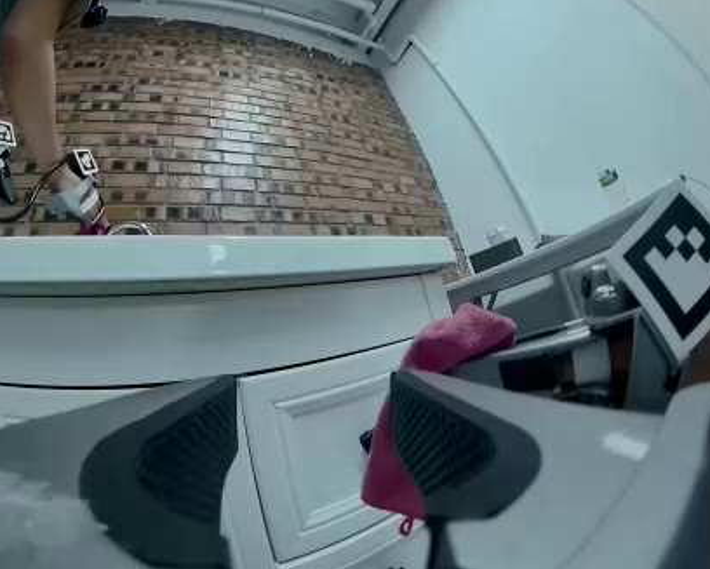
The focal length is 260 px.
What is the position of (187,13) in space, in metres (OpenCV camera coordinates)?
(-0.912, -1.550, 0.816)

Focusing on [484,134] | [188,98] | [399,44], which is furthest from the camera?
[399,44]

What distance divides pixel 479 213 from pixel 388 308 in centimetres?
106.9

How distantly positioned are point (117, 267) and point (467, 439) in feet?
0.91

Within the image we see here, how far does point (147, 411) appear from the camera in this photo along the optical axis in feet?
0.22

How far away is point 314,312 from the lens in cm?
31.7

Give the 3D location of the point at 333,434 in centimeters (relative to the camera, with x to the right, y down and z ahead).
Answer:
(-2.0, 17.5, 29.4)

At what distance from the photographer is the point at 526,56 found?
2.788ft

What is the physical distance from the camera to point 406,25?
4.113 ft

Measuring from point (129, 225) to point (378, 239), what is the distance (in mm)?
722

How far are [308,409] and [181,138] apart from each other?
96.1cm

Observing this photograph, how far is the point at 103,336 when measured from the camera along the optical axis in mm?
189

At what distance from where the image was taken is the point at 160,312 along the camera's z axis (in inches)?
8.87

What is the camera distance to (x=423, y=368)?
0.17 meters

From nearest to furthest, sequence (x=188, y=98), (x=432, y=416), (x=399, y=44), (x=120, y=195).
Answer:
(x=432, y=416) < (x=120, y=195) < (x=188, y=98) < (x=399, y=44)

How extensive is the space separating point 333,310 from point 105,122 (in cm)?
106.1

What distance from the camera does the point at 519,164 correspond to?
1.02 m

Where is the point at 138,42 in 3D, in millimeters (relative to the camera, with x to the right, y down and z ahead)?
(-1007, -1144, 657)

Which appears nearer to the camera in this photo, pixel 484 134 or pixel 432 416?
pixel 432 416

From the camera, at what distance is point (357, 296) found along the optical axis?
355 mm

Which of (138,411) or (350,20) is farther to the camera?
(350,20)

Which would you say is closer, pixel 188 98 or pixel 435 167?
pixel 188 98

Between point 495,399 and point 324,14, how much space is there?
7.362ft
